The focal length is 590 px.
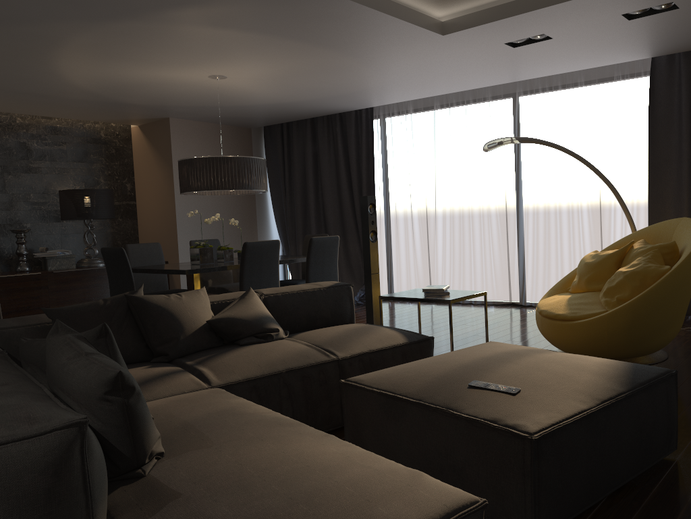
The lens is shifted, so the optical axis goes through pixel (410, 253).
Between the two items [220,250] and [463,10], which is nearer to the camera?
[463,10]

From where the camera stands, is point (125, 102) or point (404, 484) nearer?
point (404, 484)

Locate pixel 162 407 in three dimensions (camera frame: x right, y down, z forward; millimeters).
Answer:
(-930, 575, 2225)

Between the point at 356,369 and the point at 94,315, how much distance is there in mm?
1312

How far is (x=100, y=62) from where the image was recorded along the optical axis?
4947 millimetres

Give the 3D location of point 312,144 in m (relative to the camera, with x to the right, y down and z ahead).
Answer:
(-1.36, -1.51, 8.28)

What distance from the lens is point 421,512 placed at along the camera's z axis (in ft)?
4.54

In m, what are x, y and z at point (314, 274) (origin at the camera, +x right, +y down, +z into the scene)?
(-0.87, 0.18, 5.32)

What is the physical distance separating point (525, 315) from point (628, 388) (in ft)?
13.3

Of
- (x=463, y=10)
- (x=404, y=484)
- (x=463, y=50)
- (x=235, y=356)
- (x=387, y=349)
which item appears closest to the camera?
(x=404, y=484)

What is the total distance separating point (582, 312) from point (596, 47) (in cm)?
250

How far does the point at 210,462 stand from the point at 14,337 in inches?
68.1

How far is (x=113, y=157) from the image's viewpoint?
7872 millimetres

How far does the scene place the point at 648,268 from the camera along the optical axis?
389 centimetres

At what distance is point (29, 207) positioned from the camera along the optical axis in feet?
23.3

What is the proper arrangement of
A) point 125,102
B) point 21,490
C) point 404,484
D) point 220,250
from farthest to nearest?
1. point 125,102
2. point 220,250
3. point 404,484
4. point 21,490

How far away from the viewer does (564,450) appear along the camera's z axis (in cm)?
197

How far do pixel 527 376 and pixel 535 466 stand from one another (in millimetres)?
510

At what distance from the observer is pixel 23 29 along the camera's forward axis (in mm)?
4079

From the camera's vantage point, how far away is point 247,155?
8534 mm

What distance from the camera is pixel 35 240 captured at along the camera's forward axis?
23.4 ft

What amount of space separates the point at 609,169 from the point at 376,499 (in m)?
5.63
